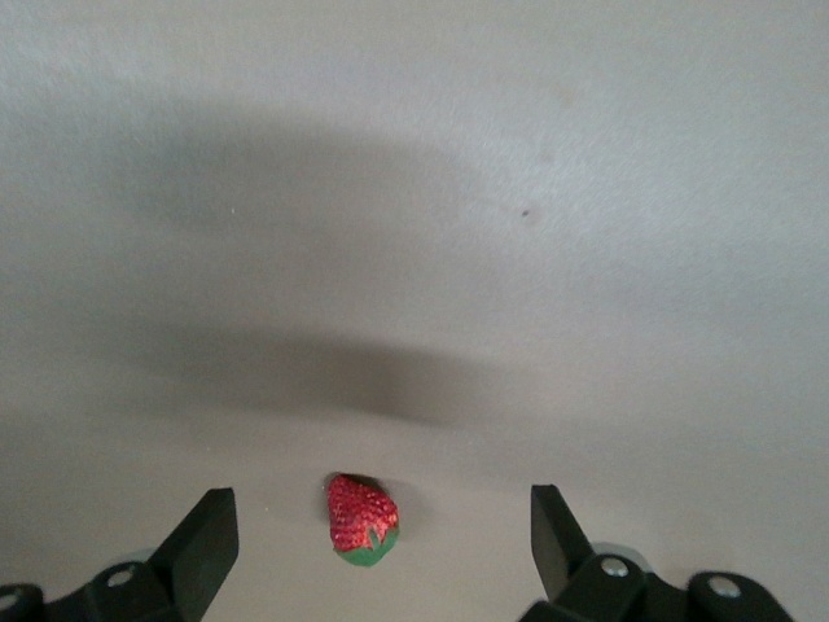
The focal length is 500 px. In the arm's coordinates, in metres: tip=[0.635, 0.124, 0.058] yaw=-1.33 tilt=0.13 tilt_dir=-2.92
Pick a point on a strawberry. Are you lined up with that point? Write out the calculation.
Strawberry: at (360, 508)
Spot straight below the gripper: (391, 416)
Error right in the picture ~ -0.013 m
Error up in the picture ~ -0.033 m
Picture right, in the arm's axes = (cos(yaw), sin(yaw)) = (cos(-1.33), sin(-1.33)) = (0.238, -0.971)
Picture up, in the arm's axes = (-sin(yaw), cos(yaw)) = (0.971, 0.238)
Move = error right * picture right + error up * picture up = -0.013 * (0.238, -0.971) + (-0.033) * (0.971, 0.238) = (-0.035, 0.005) m
Goal = tip + move = (0.635, 0.124) + (-0.035, 0.005) = (0.600, 0.129) m
Distance to move = sqrt((-0.035)**2 + 0.005**2) = 0.035 m
Lined up (within 0.02 m)? 0.035 >= 0.02, so no
